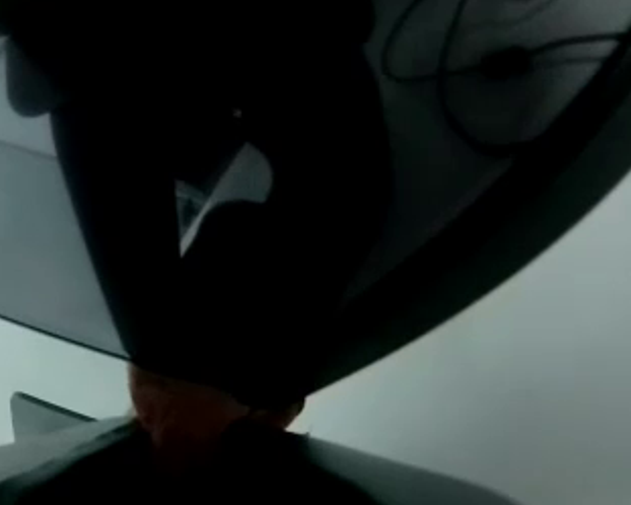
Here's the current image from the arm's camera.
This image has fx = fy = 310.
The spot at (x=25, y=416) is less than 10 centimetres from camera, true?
nope
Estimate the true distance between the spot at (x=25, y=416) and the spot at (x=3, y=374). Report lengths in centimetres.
Roughly 45 centimetres.
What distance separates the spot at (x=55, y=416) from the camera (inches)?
Close to 10 inches.
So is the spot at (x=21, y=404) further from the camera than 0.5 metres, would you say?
nope
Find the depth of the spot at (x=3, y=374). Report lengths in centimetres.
Somewhere near 46 centimetres.
